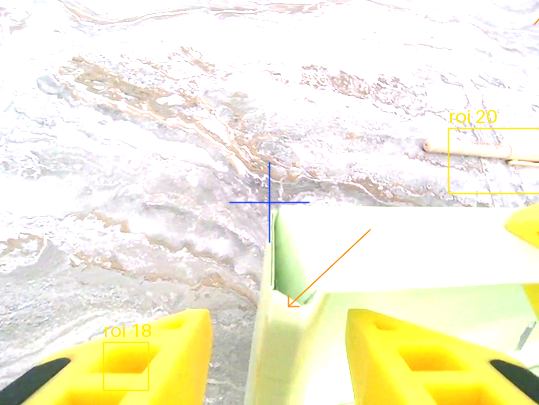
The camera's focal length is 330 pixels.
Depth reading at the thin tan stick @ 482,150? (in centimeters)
26.0 centimeters.

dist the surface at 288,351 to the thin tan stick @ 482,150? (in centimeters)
25.3 centimeters.

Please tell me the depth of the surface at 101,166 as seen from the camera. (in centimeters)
17.2 centimeters.

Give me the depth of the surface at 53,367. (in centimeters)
6.1 centimeters.

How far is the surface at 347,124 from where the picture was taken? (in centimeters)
24.1 centimeters.

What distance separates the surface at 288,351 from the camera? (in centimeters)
8.3 centimeters.

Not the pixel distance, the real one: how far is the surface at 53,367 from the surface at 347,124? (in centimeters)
22.1 centimeters.

